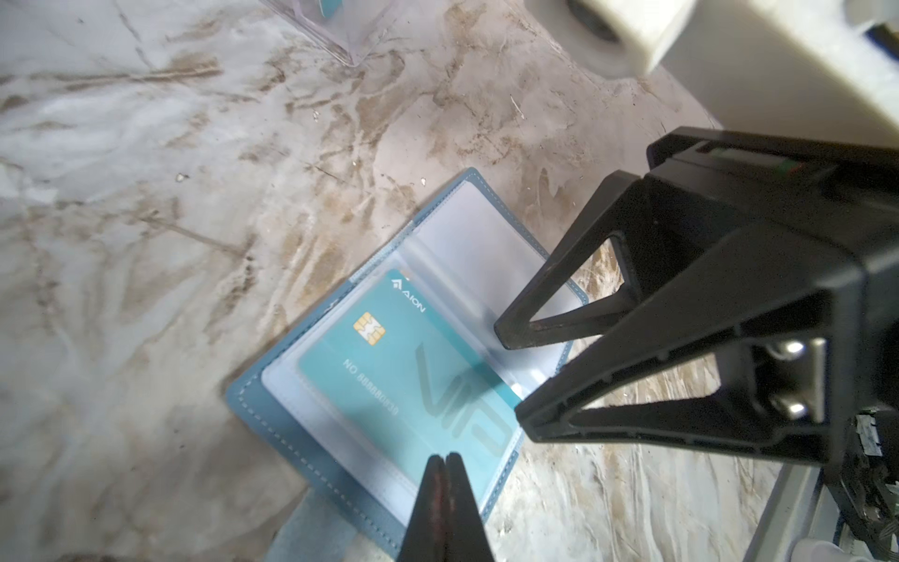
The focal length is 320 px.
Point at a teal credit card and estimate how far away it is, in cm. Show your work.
Location: (391, 366)
Endpoints: (343, 314), (496, 472)
Size in pixels = sqrt((496 - 343)^2 + (472 - 314)^2) = 220 px
Actual size ≈ 8.7 cm
Distance from the camera = focal length * actual size / size in pixels = 320 * 8.7 / 220 = 12.7 cm
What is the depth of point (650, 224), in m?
0.121
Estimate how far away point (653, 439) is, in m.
0.097
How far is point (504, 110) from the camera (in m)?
0.220
